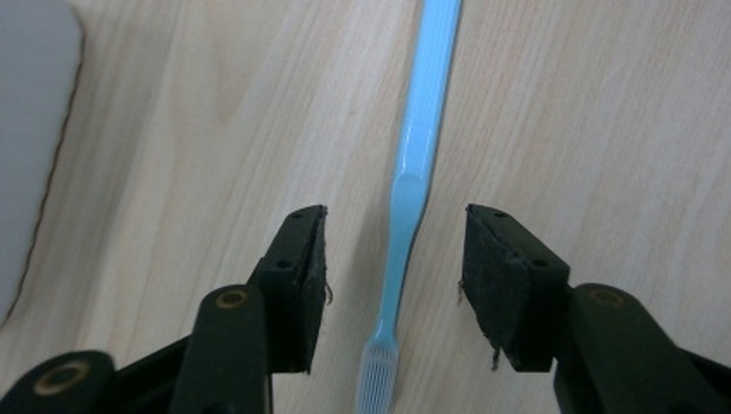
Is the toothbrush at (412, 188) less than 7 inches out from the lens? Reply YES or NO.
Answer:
YES
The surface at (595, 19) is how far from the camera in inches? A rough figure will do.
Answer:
5 inches
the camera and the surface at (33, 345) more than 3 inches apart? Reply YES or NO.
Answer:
YES
